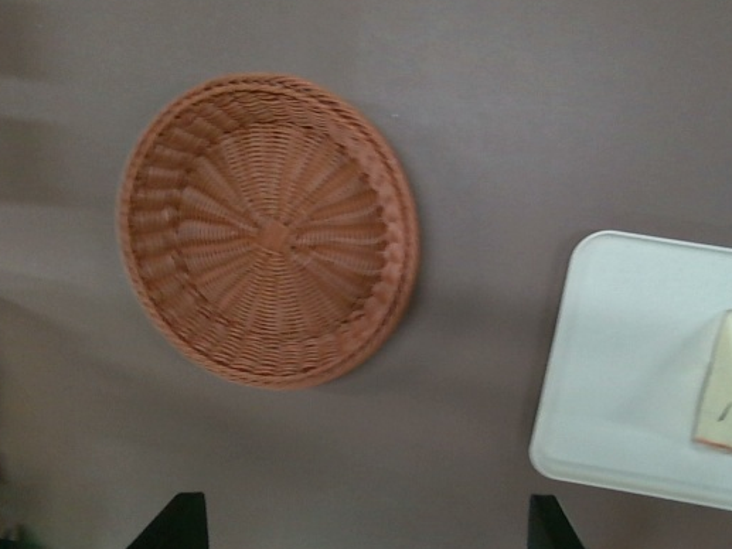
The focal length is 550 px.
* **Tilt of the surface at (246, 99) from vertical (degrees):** 29
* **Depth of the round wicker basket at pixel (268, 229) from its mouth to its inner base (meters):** 0.046
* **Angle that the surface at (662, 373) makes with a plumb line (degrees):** 90
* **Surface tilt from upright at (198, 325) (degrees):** 36
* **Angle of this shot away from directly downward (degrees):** 15
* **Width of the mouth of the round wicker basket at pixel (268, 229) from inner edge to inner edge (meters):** 0.276
